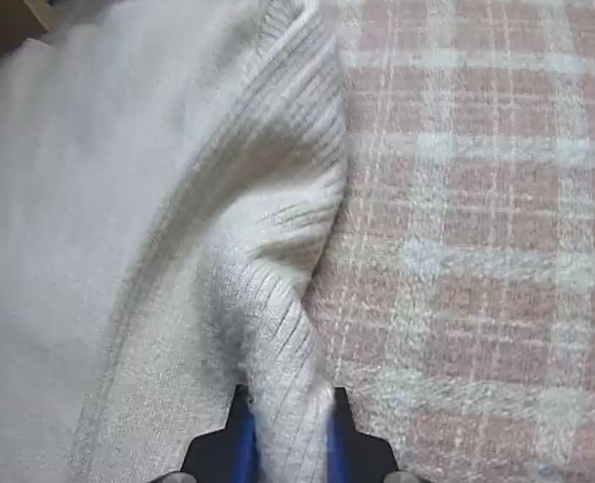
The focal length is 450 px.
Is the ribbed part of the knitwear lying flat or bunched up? It is bunched up and twisted.
Which one is less deep in the scene, the point at column 59, row 389 or the point at column 505, row 350? The point at column 505, row 350 is nearer.
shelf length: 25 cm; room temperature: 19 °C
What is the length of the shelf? The shelf is 25 cm long.
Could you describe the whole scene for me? A cream knitted garment with a ribbed edge lies on a fuzzy pink and white plaid cloth. At the bottom, a black gripper with blue inner pads is positioned on either side of the ribbed part. A small brownish area shows in the top left corner.
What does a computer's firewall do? It monitors network traffic and blocks connections that aren't allowed.
The cream ribbed knit sweater at column 86, row 206 is how far from the camera? 18.6 cm.
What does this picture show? It shows a gripper with its jaws around the ribbed edge of a cream knitted garment on a plaid cloth.
Say the depth of the point at column 228, row 2. Estimated at 19.5 cm.
